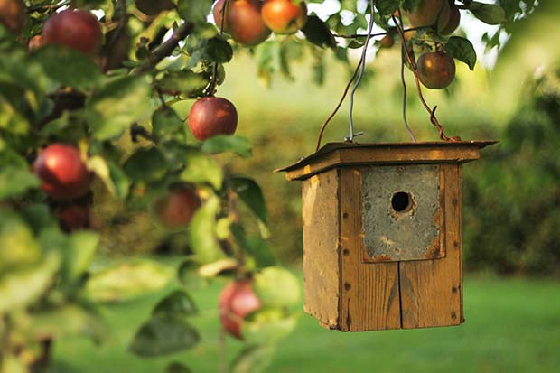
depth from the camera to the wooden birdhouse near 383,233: 4.8 feet, roughly.
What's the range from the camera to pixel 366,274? About 4.8 feet from the camera.
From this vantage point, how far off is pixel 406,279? That's 4.8 feet.
